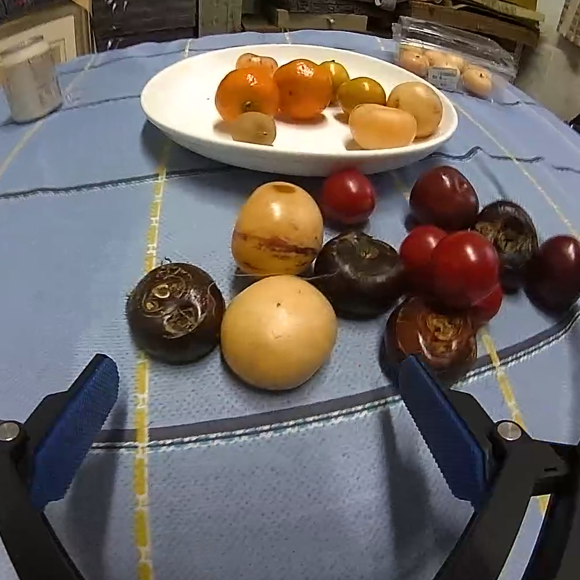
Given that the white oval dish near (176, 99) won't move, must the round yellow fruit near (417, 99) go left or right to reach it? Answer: Left.
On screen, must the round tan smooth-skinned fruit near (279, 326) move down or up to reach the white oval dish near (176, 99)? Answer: Up.
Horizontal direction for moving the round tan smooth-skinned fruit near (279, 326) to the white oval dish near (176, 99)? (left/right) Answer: Left.
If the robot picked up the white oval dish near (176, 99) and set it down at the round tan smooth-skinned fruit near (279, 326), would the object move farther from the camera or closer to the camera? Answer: Closer.
